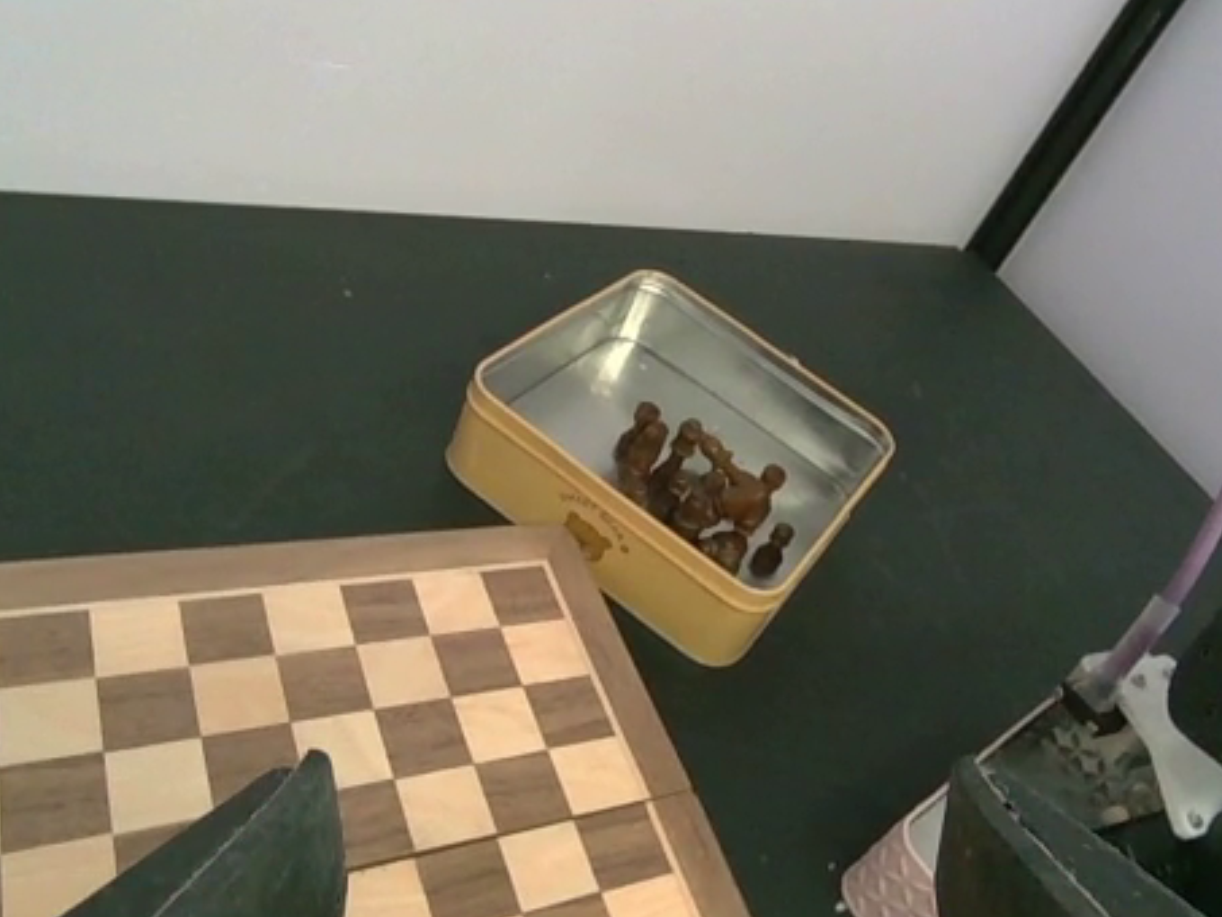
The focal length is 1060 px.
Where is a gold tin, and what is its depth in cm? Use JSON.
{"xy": [554, 400], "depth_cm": 59.9}
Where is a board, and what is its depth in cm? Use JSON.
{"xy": [20, 724], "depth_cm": 34.6}
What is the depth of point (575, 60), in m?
0.688
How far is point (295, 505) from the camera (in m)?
0.483
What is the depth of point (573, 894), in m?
0.372
